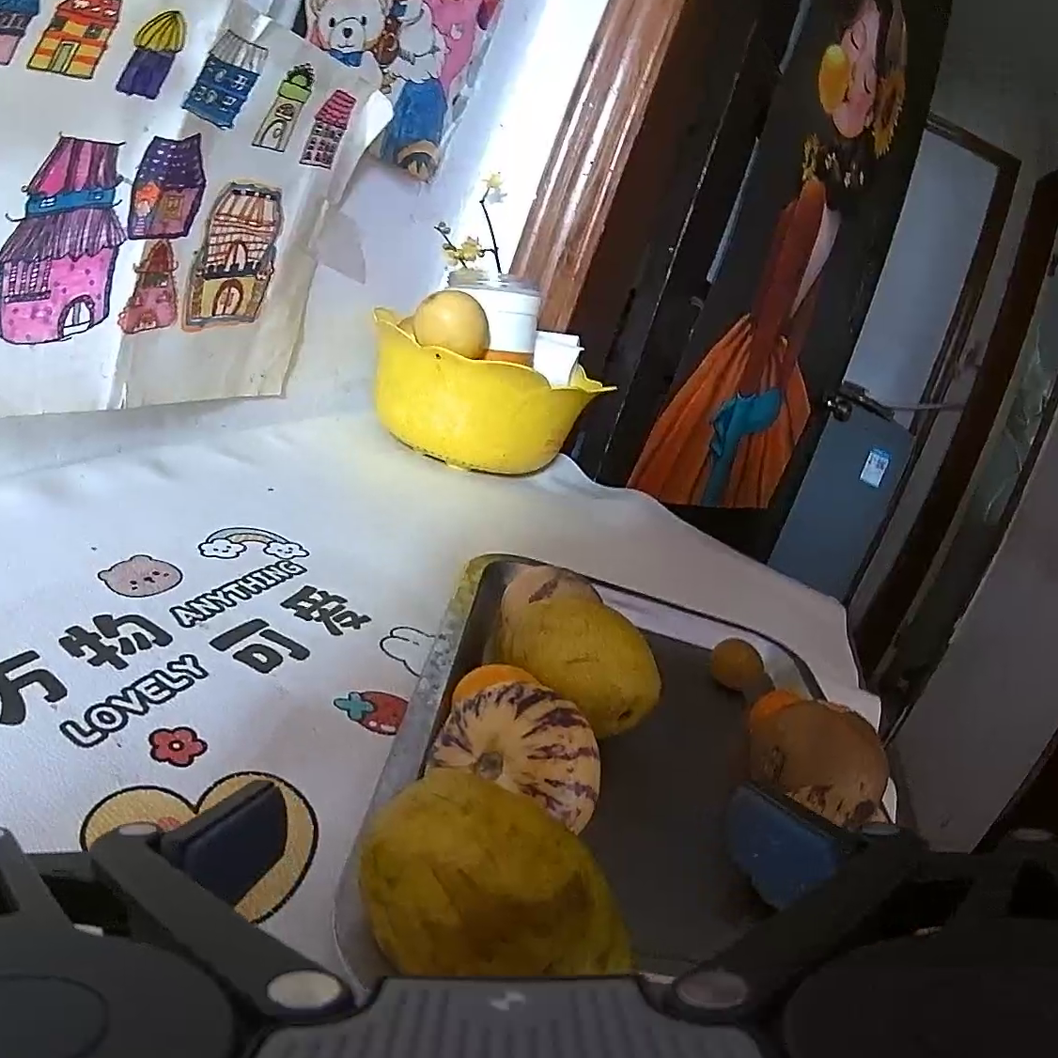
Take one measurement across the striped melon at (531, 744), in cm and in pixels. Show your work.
True size: about 4.5 cm
Edges: (450, 711), (600, 773)
Size in the image = sqrt((600 - 450)^2 + (773 - 711)^2) = 162 px
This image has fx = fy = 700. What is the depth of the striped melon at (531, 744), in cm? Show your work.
Distance = focal length * true size / size in the image = 700 * 4.5 / 162 = 19.4 cm
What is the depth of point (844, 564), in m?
1.887
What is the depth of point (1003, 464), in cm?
187.6
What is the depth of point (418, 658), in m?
0.296
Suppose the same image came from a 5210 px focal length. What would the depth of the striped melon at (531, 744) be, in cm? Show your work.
Distance = focal length * true size / size in the image = 5210 * 4.5 / 162 = 144.7 cm
